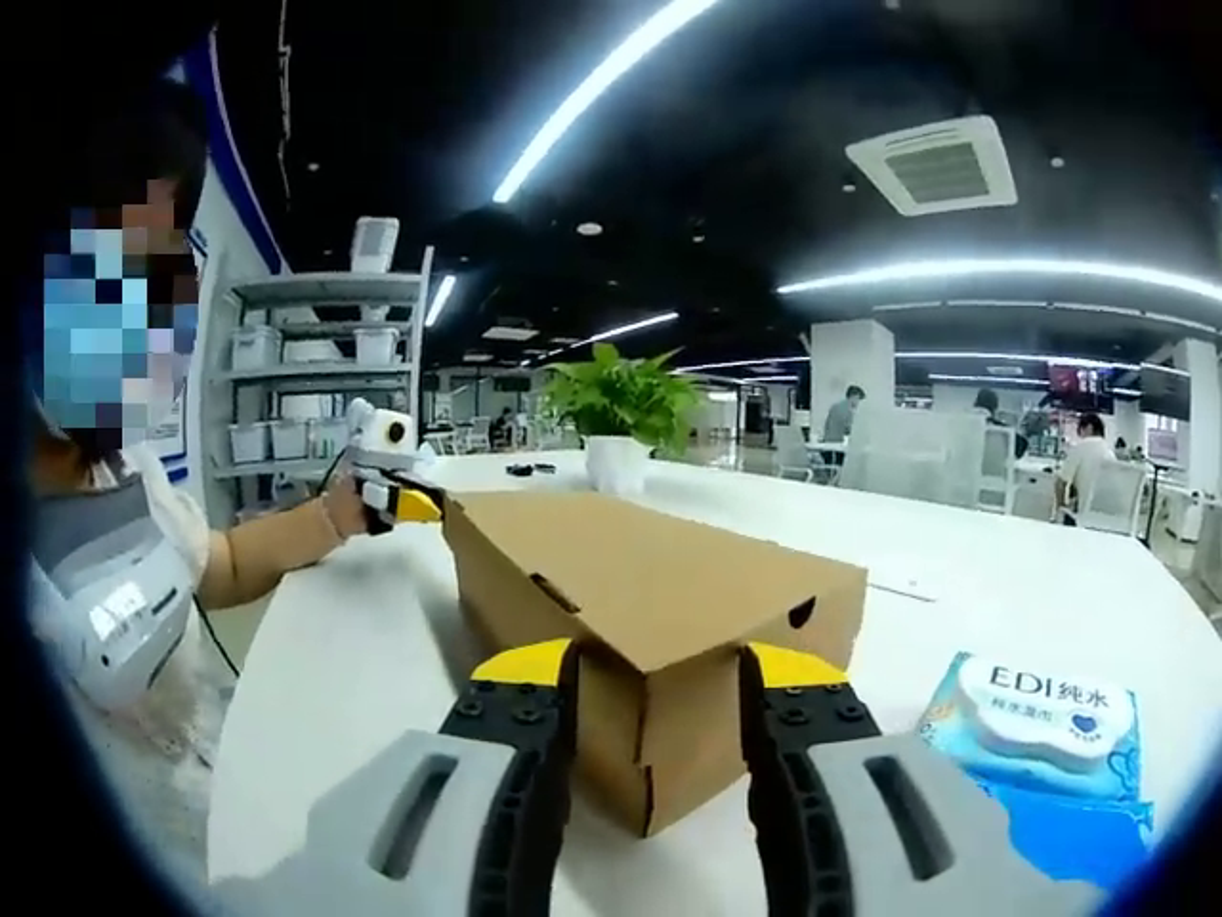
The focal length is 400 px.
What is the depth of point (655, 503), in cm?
80.9
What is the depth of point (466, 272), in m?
3.727
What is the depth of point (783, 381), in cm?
520.5
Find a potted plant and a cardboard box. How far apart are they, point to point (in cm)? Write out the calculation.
Potted plant: pixel (631, 409), depth: about 84.5 cm
Cardboard box: pixel (659, 593), depth: about 15.4 cm
Difference across the image: about 17.3 cm
Depth difference = 84.5 - 15.4 = 69.1 cm
Total distance = sqrt(difference across the image^2 + depth difference^2) = sqrt(17.3^2 + 69.1^2) = 71.2 cm
